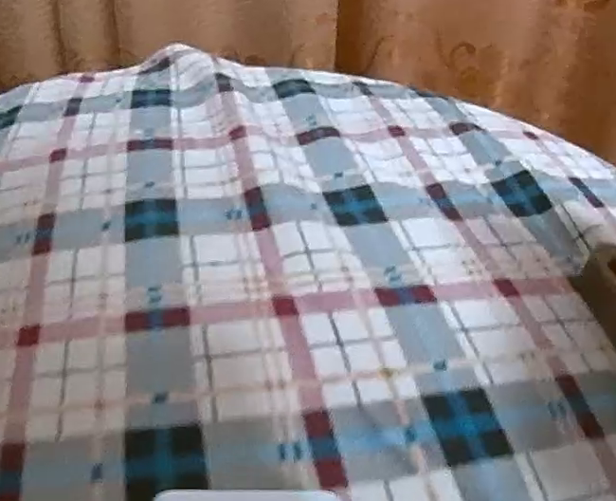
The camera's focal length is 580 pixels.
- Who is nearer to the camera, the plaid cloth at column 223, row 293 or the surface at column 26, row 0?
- The plaid cloth at column 223, row 293
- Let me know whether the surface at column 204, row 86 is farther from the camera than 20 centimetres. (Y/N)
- Y
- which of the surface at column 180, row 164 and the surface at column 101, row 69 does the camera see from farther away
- The surface at column 101, row 69
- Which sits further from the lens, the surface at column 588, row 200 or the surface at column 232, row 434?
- The surface at column 588, row 200
